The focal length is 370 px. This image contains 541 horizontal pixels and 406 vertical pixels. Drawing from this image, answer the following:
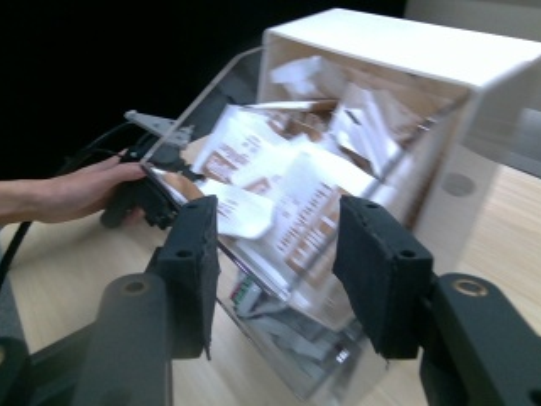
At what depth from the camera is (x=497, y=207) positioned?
464mm

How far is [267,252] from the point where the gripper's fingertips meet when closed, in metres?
0.072

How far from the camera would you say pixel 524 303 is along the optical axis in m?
0.362

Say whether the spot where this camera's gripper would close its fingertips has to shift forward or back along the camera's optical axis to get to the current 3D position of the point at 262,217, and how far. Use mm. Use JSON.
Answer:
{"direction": "forward", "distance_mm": 75}

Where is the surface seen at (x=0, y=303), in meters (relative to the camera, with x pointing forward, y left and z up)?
(1.209, 0.938, -0.350)

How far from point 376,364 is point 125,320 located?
0.840 ft

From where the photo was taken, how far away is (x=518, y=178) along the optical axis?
0.500m

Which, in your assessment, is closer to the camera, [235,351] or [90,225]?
[235,351]

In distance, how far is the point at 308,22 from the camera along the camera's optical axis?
24.2 centimetres

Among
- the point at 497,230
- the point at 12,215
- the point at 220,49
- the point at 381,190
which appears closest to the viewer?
the point at 381,190

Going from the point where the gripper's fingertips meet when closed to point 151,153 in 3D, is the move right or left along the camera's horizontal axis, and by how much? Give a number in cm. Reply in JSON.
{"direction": "left", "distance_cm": 7.4}

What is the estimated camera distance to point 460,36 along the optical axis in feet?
0.659

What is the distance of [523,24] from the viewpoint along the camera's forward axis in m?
1.386

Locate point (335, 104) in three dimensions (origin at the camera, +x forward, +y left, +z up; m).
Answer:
(0.235, -0.041, 0.062)

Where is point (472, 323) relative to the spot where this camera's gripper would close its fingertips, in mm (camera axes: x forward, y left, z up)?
(-53, -30, -13)

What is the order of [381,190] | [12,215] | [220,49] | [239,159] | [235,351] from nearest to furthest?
[381,190], [239,159], [235,351], [12,215], [220,49]

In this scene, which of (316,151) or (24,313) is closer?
(316,151)

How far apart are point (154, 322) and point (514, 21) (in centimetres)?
175.8

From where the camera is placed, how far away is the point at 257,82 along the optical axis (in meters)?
0.254

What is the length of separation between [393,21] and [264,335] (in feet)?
0.760

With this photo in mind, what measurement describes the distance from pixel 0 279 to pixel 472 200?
497 mm

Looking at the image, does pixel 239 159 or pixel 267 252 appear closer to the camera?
pixel 267 252

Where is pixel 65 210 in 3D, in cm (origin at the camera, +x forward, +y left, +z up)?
(38.8, 22.6, -0.8)

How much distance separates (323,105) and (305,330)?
0.161 m

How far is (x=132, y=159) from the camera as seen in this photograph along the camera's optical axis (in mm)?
402

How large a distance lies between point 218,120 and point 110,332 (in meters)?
0.199

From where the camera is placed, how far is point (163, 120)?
1.322ft
